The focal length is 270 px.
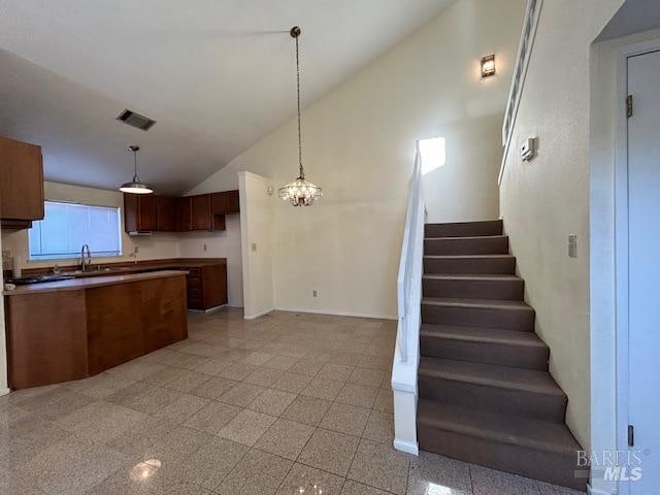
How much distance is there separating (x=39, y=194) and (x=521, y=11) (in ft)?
21.2

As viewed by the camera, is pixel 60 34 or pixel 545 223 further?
pixel 60 34

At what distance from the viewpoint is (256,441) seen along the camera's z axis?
1776 millimetres

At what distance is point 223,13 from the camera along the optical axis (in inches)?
110

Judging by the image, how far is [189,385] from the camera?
2.52 metres

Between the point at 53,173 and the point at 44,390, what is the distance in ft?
10.7

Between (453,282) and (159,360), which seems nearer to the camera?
(453,282)

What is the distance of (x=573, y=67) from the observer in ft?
4.81

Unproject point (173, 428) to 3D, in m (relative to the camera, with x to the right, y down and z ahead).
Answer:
(-1.12, 1.30, 1.92)

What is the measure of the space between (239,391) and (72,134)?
383 cm

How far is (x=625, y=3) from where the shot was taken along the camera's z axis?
1.06 metres

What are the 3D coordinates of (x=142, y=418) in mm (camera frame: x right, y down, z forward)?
(-1432, 1306, 2041)

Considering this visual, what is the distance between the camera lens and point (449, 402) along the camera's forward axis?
1.82 meters

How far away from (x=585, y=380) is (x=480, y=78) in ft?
13.6

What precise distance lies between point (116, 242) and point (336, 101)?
490 centimetres

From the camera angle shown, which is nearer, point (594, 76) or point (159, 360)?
point (594, 76)

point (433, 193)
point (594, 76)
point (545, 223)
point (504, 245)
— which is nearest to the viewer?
point (594, 76)

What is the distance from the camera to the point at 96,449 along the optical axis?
1.74 m

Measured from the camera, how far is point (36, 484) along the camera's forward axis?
148 centimetres

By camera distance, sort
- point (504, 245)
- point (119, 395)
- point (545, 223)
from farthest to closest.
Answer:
1. point (504, 245)
2. point (119, 395)
3. point (545, 223)

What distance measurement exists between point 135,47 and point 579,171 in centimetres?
393

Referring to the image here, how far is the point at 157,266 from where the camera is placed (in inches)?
206

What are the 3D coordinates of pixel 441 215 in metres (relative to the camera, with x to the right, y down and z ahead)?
(1.75, -0.51, 4.18)
